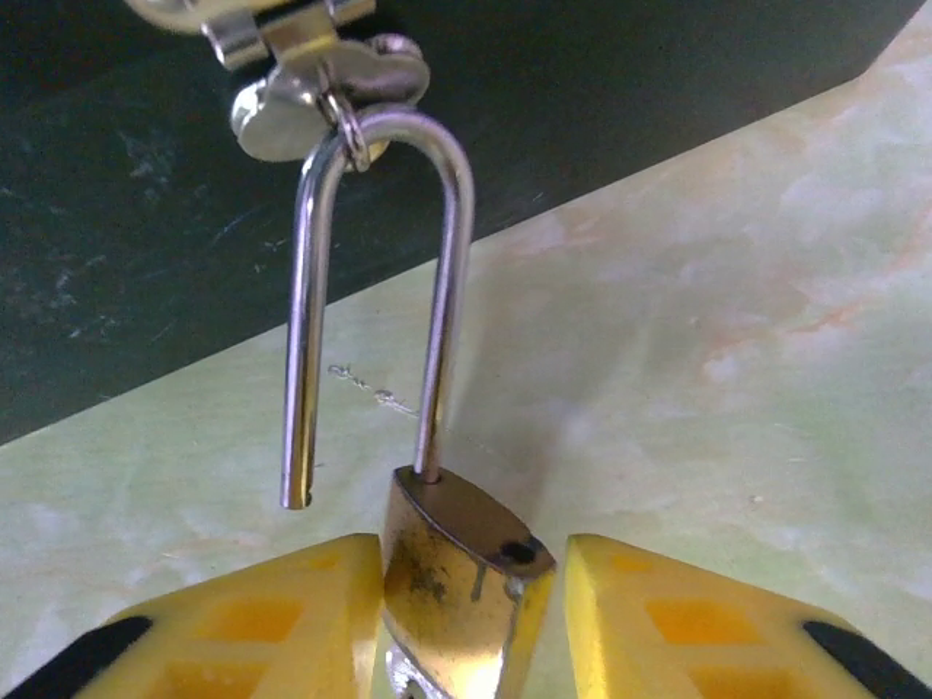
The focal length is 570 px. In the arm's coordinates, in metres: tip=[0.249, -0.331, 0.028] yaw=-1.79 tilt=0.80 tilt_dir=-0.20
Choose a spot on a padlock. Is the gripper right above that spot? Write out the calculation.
Padlock: pixel (468, 571)
Where the gripper would land: (472, 527)
Error right in the image ≈ 0.000 m
Error up in the image ≈ -0.005 m
Image right, in the arm's axes = (cos(yaw), sin(yaw)) = (cos(-1.79), sin(-1.79)) = (-0.217, -0.976)
Image up, in the arm's axes = (-sin(yaw), cos(yaw)) = (0.976, -0.217)
Move = error right * image right + error up * image up = 0.000 * (-0.217, -0.976) + (-0.005) * (0.976, -0.217) = (-0.005, 0.001) m
Goal = tip + move = (0.249, -0.331) + (-0.005, 0.001) = (0.244, -0.330) m
Distance to move = sqrt((-0.005)^2 + 0.001^2) = 0.005 m
Lined up (within 0.02 m)? 0.005 < 0.02, so yes
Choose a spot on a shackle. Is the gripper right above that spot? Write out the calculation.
Shackle: pixel (393, 123)
Where the gripper would land: (472, 527)
Error right in the image ≈ -0.008 m
Error up in the image ≈ 0.044 m
Image right, in the arm's axes = (cos(yaw), sin(yaw)) = (cos(-1.79), sin(-1.79)) = (-0.217, -0.976)
Image up, in the arm's axes = (-sin(yaw), cos(yaw)) = (0.976, -0.217)
Move = error right * image right + error up * image up = -0.008 * (-0.217, -0.976) + 0.044 * (0.976, -0.217) = (0.045, -0.002) m
Goal = tip + move = (0.249, -0.331) + (0.045, -0.002) = (0.294, -0.333) m
Distance to move = sqrt(0.045^2 + (-0.002)^2) = 0.045 m
Lined up (within 0.02 m)? 0.045 >= 0.02, so no
